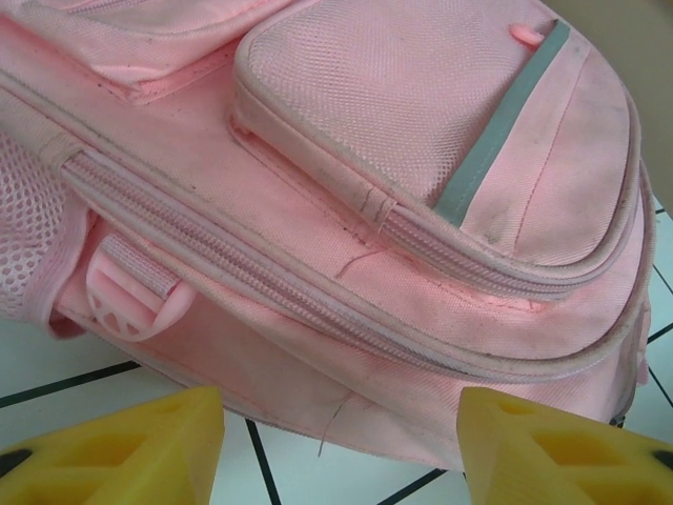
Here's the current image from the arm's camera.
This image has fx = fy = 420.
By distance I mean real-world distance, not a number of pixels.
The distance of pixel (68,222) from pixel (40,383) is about 0.095 meters.
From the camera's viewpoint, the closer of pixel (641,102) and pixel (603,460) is pixel (603,460).
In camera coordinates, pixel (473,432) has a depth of 0.085 meters.
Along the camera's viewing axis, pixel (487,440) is 0.078 meters out.
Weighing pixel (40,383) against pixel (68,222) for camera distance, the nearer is pixel (68,222).
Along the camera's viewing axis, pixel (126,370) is 0.183 meters out.
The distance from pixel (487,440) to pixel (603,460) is 0.019 meters.
